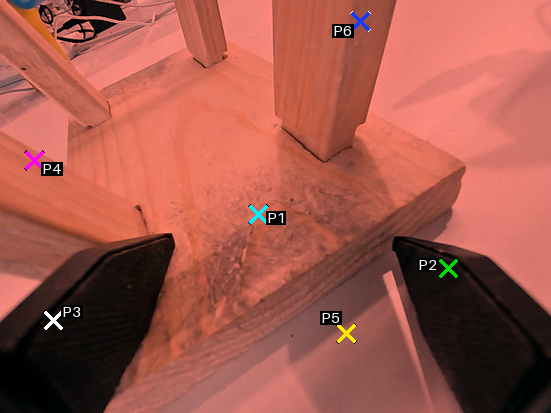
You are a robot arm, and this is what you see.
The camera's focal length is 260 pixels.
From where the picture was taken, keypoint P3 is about 5.0 cm away.
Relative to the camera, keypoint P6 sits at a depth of 8.1 cm.
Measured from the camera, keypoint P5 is 9.6 cm away.
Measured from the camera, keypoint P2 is 6.8 cm away.
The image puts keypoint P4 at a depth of 8.6 cm.
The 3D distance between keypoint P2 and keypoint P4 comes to 13.1 cm.
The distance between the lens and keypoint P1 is 9.7 cm.
